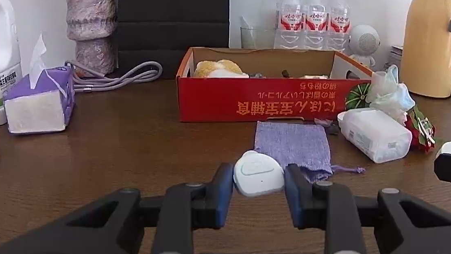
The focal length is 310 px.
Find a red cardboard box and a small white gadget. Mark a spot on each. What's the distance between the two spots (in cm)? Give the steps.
Red cardboard box: pixel (271, 97), depth ≈ 45.1 cm
Small white gadget: pixel (257, 173), depth ≈ 13.4 cm
Difference in the image plane ≈ 3.7 cm
Depth difference = 45.1 - 13.4 = 31.7 cm
Straight-line distance = √(difference in the image plane² + depth difference²) = √(3.7² + 31.7²) = 31.9 cm
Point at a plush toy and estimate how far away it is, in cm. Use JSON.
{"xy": [208, 68], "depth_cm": 54.2}
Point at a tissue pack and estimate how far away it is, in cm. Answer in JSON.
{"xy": [40, 108], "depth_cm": 35.7}
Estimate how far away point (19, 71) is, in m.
0.422
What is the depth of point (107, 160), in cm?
33.5
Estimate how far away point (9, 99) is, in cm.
33.0
